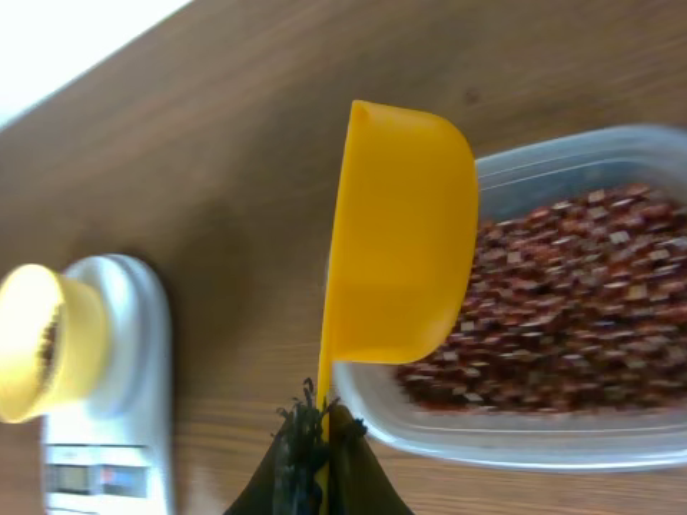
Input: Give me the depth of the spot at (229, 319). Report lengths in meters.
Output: 0.354 meters.
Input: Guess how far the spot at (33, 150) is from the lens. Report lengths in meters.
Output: 0.590 meters.
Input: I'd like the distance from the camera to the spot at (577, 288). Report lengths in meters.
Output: 0.200 meters.
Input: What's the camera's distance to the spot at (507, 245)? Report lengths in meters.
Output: 0.221 meters.
